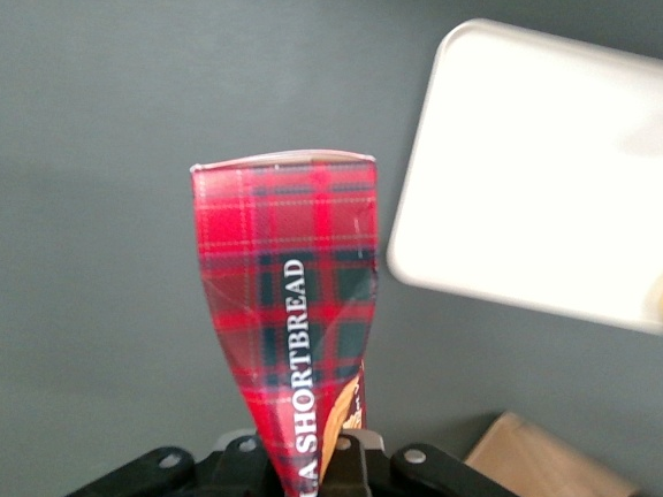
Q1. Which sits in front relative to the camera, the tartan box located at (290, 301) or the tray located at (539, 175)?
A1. The tartan box is closer.

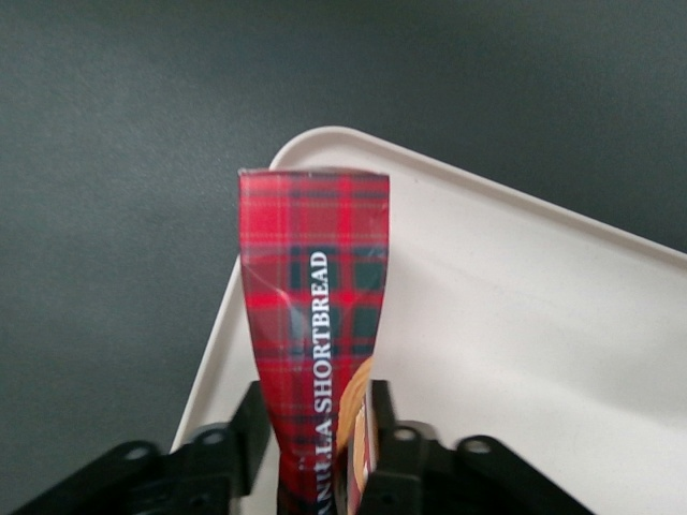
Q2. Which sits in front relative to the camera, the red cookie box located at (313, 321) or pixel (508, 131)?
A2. The red cookie box located at (313, 321) is closer.

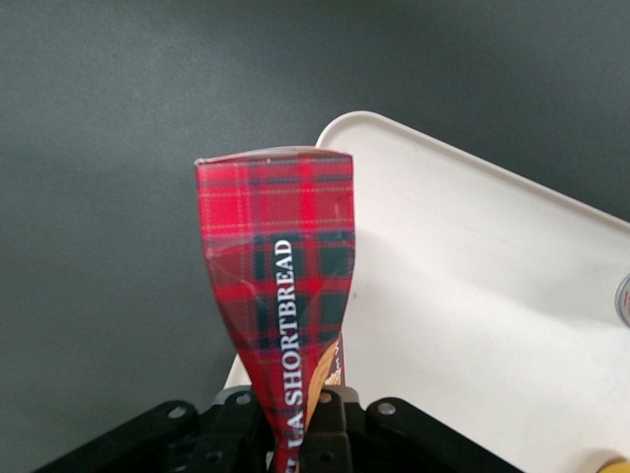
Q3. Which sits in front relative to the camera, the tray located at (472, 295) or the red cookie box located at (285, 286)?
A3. The red cookie box is closer.

